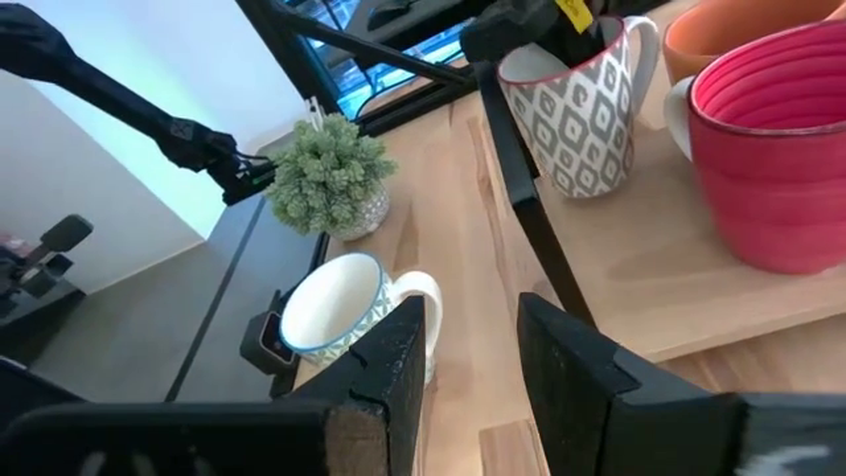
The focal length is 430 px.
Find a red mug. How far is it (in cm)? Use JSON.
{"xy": [756, 113], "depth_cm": 23.1}
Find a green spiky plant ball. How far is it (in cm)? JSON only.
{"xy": [333, 167], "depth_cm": 45.4}
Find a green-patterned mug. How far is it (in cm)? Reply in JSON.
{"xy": [348, 295], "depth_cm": 33.7}
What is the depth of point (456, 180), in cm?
53.5
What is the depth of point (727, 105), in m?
0.229
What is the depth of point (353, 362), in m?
0.068
